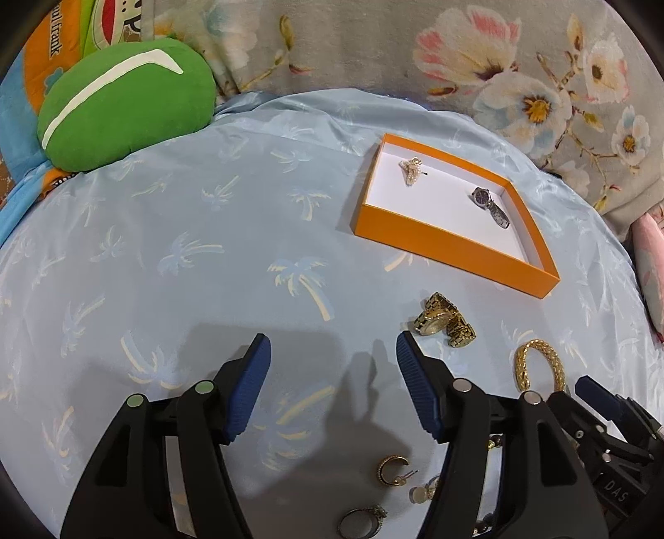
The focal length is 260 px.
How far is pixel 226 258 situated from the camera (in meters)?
0.17

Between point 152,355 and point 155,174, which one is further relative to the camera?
point 155,174

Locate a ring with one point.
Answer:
(361, 521)

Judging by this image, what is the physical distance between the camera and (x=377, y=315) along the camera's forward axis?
0.16m

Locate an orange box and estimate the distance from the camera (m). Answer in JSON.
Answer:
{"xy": [452, 245], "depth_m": 0.188}

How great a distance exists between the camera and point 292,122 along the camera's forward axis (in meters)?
0.33

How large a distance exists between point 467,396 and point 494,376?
0.10 m

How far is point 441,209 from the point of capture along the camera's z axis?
0.26 meters

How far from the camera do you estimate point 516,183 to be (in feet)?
1.07

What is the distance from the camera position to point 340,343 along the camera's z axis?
143 mm

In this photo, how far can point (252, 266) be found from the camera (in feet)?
0.56

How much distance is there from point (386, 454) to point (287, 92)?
52.7 cm

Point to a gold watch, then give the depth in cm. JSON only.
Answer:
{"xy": [444, 321], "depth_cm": 14.8}

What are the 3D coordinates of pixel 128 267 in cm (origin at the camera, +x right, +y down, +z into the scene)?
(-15.5, -0.1, 14.7)

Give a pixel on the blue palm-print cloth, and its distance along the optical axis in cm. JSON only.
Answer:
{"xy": [207, 249], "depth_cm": 17.3}

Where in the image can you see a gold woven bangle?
[540, 365]

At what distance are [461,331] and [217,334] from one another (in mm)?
151

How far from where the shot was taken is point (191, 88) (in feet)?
0.99

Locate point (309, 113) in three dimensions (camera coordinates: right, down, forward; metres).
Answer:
(-0.036, -0.246, 0.347)

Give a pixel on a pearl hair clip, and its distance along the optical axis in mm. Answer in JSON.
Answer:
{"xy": [410, 168], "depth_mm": 292}

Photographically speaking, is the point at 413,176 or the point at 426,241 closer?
the point at 426,241

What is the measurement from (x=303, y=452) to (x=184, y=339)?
8.9cm

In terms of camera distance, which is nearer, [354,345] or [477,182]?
[354,345]
